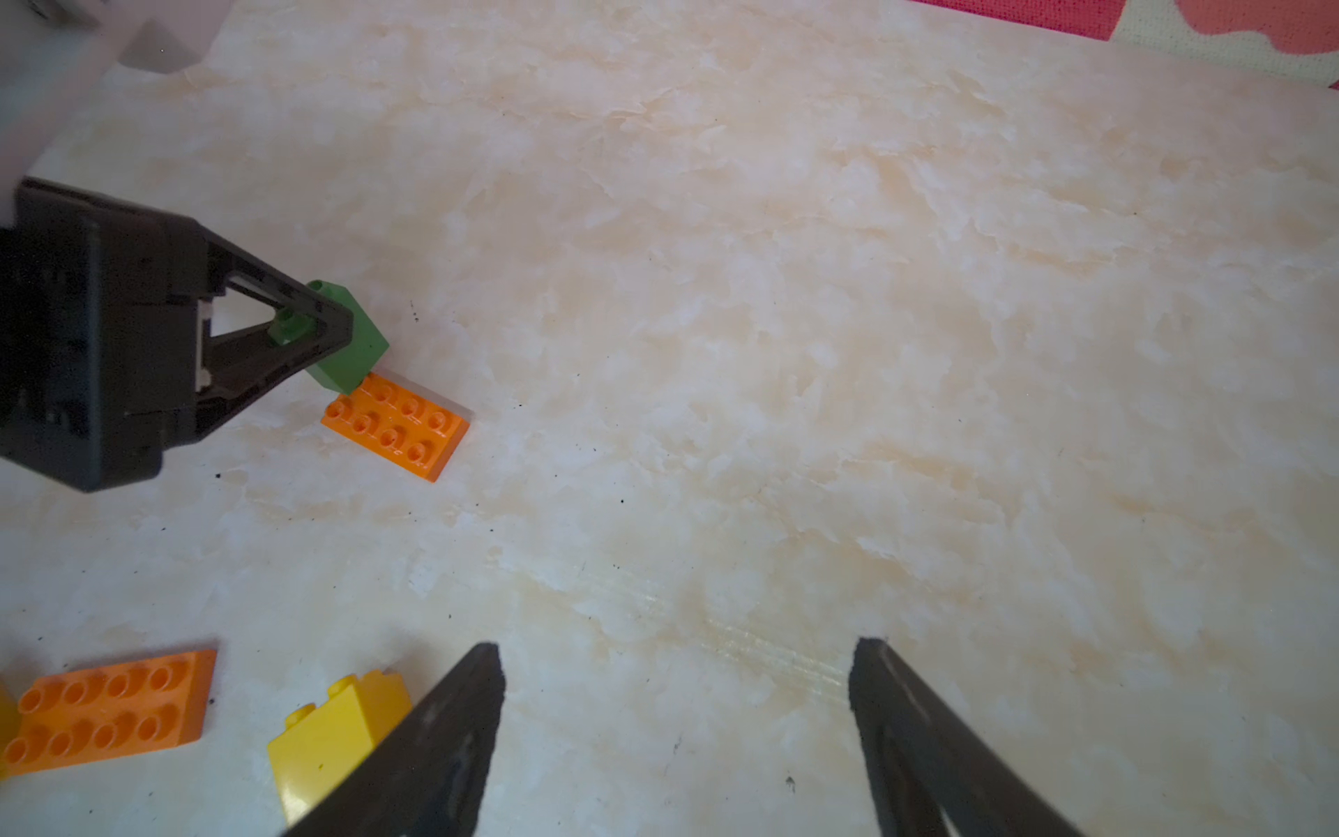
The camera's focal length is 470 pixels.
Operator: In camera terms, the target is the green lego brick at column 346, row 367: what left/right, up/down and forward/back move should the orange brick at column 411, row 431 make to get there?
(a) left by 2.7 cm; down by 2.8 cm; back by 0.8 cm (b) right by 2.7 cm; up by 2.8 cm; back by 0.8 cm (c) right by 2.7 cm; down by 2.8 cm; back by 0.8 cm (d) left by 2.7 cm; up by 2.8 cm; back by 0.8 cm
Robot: d
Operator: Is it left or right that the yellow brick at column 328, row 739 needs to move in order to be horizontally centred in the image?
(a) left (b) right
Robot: b
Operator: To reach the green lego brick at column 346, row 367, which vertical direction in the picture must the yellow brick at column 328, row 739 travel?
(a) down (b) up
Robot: b
